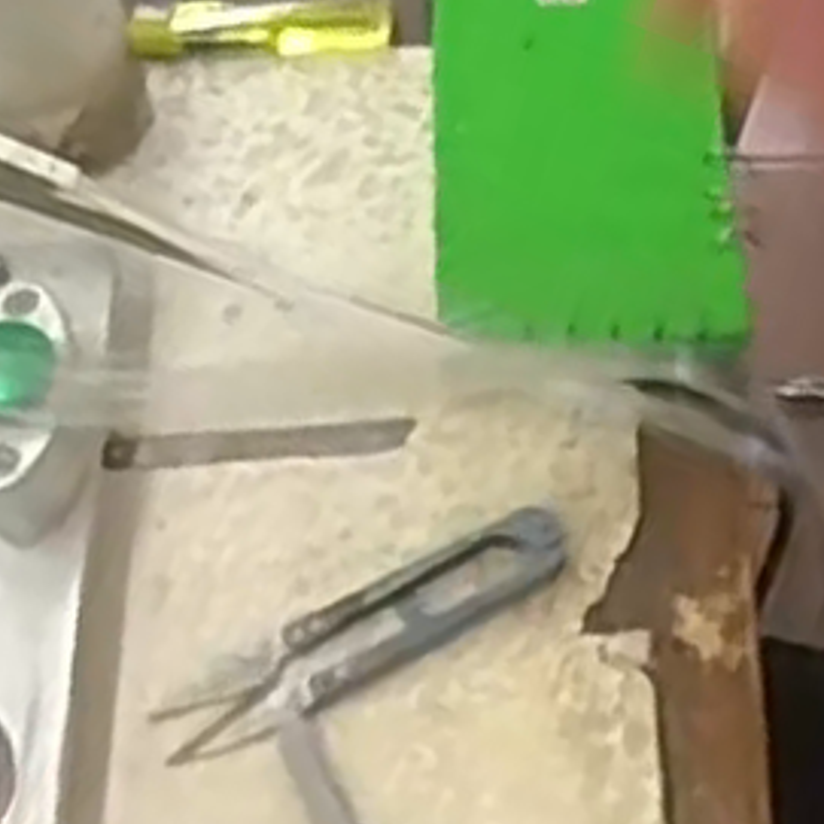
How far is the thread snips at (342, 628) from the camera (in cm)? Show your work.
Endpoints: (158, 724), (564, 522)
True size: about 10.6 cm
Apparent size = sqrt((564 - 158)^2 + (724 - 522)^2) = 453 px
Focal length: about 1890 px
Depth = focal length * true size / apparent size = 1890 * 10.6 / 453 = 44.2 cm
